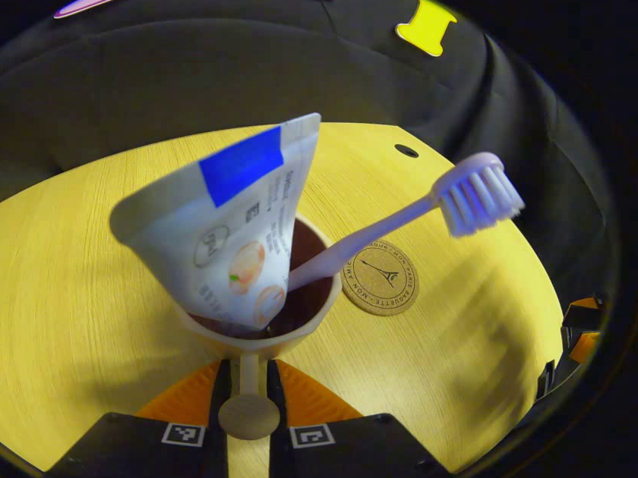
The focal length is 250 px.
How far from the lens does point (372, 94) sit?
0.430 metres

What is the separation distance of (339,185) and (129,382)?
1.059ft

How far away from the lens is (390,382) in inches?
6.44

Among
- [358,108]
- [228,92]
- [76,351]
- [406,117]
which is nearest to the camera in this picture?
[76,351]

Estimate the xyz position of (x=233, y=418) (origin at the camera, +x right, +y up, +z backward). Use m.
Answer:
(-0.027, -0.078, -0.065)

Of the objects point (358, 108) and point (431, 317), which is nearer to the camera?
point (431, 317)

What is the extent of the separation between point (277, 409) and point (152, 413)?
0.053 metres

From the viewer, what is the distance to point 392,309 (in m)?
0.208

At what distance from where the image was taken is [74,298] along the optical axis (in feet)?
0.396

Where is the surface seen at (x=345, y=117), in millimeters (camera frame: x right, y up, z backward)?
(76, 293, -467)

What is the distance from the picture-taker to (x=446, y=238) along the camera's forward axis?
1.009 ft

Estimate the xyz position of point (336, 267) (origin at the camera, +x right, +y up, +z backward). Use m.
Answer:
(0.008, -0.015, -0.114)

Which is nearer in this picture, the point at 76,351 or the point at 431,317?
the point at 76,351

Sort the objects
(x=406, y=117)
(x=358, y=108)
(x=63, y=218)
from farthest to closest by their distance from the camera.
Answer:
1. (x=406, y=117)
2. (x=358, y=108)
3. (x=63, y=218)

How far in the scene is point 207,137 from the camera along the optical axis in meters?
0.325

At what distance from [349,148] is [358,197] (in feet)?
0.490

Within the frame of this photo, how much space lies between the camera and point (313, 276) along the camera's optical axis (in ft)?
0.385

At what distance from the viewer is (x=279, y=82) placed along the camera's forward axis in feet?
1.028

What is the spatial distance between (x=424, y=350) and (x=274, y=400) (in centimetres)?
16.3

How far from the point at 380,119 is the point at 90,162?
0.607 meters

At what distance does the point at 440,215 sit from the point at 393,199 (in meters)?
0.087

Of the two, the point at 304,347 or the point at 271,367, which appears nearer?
the point at 271,367

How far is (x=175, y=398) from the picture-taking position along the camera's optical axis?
7.1cm
